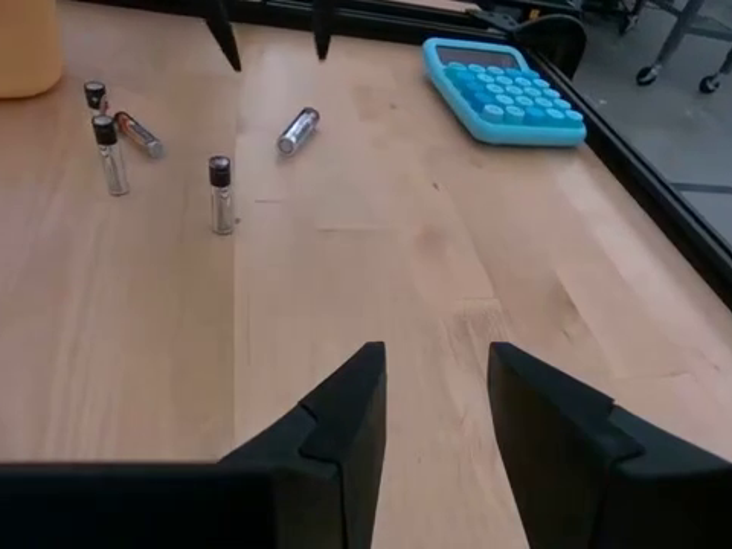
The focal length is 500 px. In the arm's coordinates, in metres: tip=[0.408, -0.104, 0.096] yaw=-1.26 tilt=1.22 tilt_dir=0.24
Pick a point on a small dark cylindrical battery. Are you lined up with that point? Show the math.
Small dark cylindrical battery: pixel (130, 127)
Where the gripper would land if it went straight down: (368, 537)
Gap right in the picture: about -0.160 m
Gap up in the picture: about 0.218 m
Picture right, in the arm's axes = (cos(yaw), sin(yaw)) = (cos(-1.26), sin(-1.26)) = (0.306, -0.952)
Picture up, in the arm's axes = (-sin(yaw), cos(yaw)) = (0.952, 0.306)
Move = gap right * picture right + gap up * picture up = -0.160 * (0.306, -0.952) + 0.218 * (0.952, 0.306) = (0.159, 0.219) m
Goal = tip + move = (0.408, -0.104) + (0.159, 0.219) = (0.567, 0.115) m
Length of the move = sqrt(0.159^2 + 0.219^2) = 0.271 m
Lined up (within 0.02 m)? 0.271 >= 0.02, so no
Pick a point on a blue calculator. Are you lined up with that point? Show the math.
Blue calculator: pixel (505, 104)
Where the gripper would land if it went straight down: (368, 537)
Gap right in the picture: about 0.094 m
Gap up in the picture: about 0.322 m
Picture right, in the arm's axes = (cos(yaw), sin(yaw)) = (cos(-1.26), sin(-1.26)) = (0.306, -0.952)
Picture up, in the arm's axes = (-sin(yaw), cos(yaw)) = (0.952, 0.306)
Move = gap right * picture right + gap up * picture up = 0.094 * (0.306, -0.952) + 0.322 * (0.952, 0.306) = (0.335, 0.009) m
Goal = tip + move = (0.408, -0.104) + (0.335, 0.009) = (0.743, -0.095) m
Length of the move = sqrt(0.335^2 + 0.009^2) = 0.335 m
Lined up (within 0.02 m)? 0.335 >= 0.02, so no
